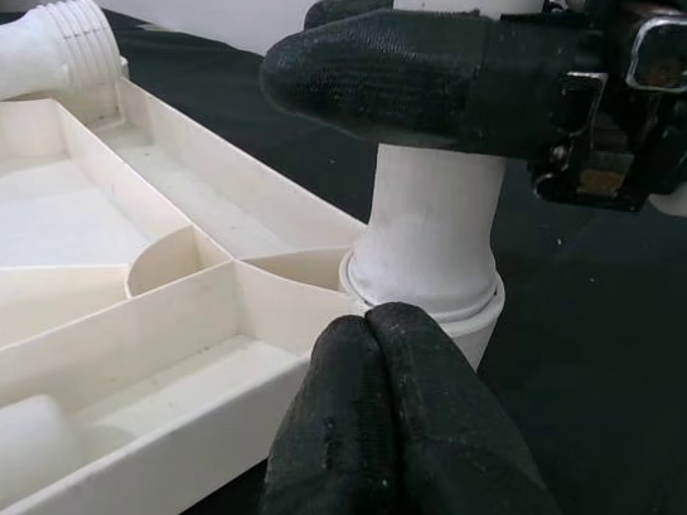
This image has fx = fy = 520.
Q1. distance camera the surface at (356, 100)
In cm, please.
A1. 9 centimetres

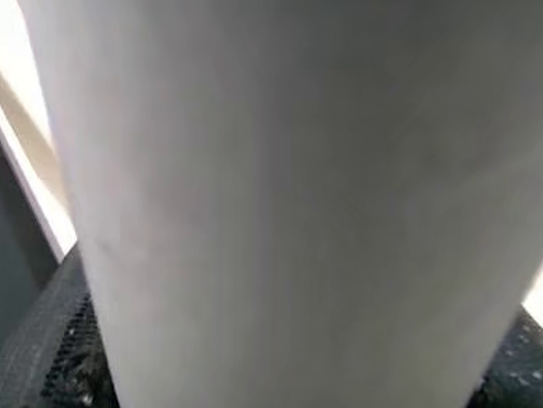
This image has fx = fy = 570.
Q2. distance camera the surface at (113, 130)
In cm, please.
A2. 4 centimetres

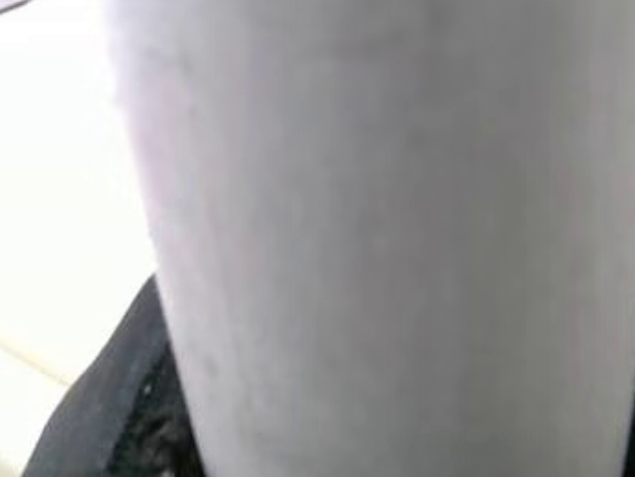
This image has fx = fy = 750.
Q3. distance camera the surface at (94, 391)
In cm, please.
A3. 7 centimetres

